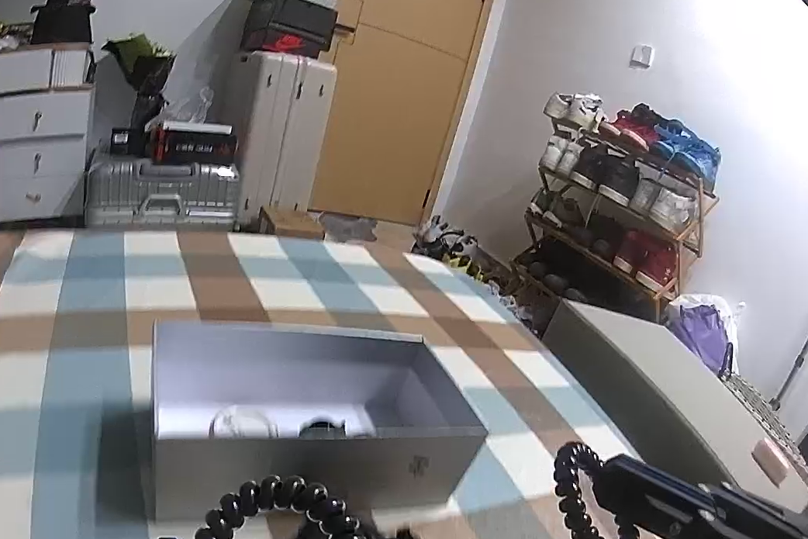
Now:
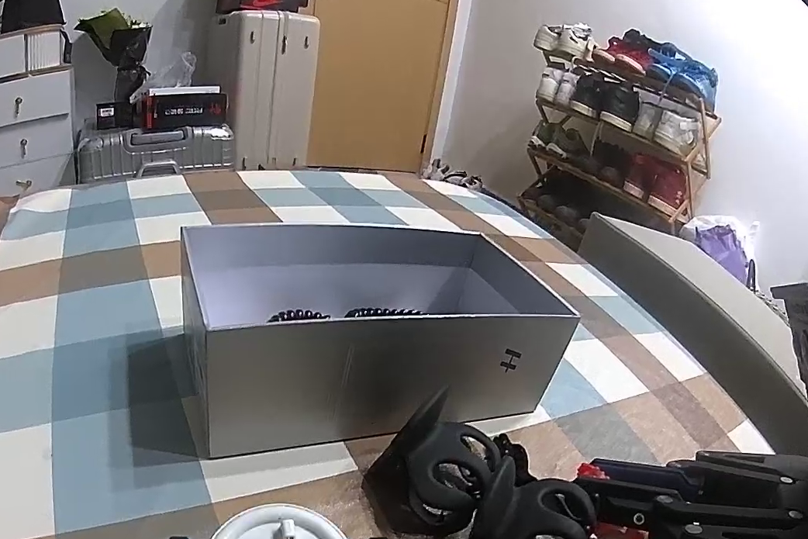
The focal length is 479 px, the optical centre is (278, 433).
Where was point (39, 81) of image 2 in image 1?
[61, 98]
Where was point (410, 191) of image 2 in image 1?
[388, 267]
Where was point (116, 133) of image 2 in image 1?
[127, 160]
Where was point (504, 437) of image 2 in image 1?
[406, 531]
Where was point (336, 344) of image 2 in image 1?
[258, 455]
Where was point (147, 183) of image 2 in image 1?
[143, 238]
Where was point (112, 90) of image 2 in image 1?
[130, 114]
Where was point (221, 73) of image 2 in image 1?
[237, 110]
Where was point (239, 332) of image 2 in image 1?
[181, 442]
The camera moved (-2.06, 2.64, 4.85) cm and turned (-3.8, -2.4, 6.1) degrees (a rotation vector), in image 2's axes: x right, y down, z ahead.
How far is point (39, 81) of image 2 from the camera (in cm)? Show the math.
Match in image 1: (61, 98)
Lens distortion: too large to triangulate
Estimated depth ≈ 105.5 cm
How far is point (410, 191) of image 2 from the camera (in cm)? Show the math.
Match in image 1: (388, 267)
Lens distortion: too large to triangulate
Estimated depth ≈ 52.2 cm
